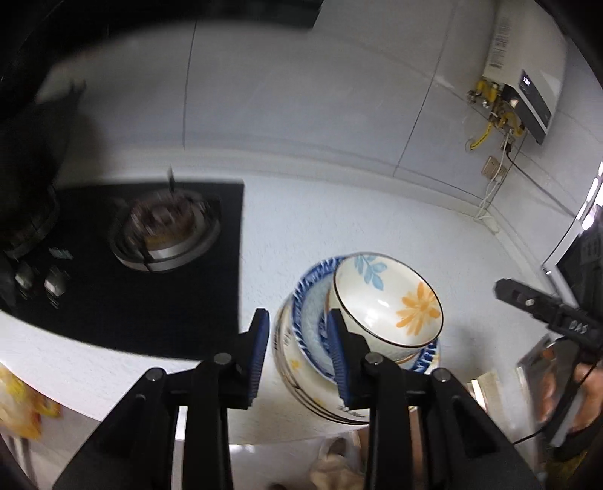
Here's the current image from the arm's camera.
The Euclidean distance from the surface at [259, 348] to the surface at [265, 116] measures 51 centimeters.
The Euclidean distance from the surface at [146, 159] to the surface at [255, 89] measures 32 centimeters.
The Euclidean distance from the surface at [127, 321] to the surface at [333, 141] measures 56 centimeters.
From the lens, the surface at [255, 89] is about 40 centimeters away.
